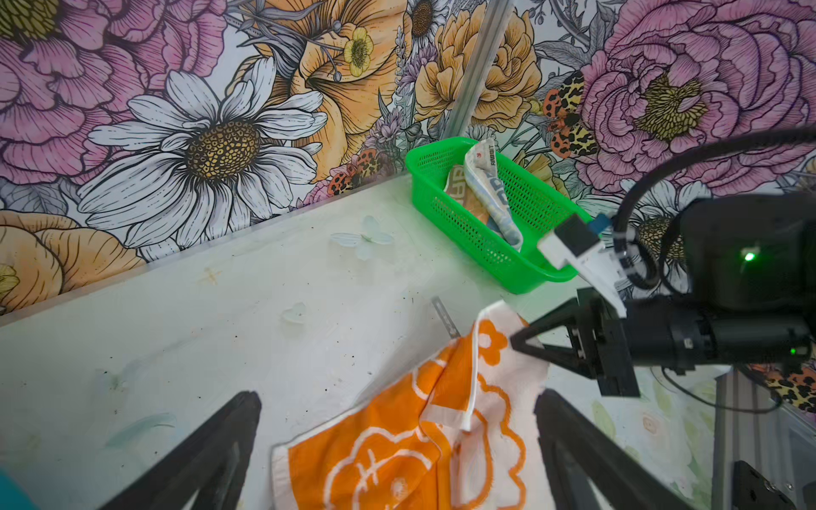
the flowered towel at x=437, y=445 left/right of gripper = right
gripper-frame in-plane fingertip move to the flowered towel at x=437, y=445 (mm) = 48 to the right / 250 down
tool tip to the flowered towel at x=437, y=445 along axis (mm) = 136
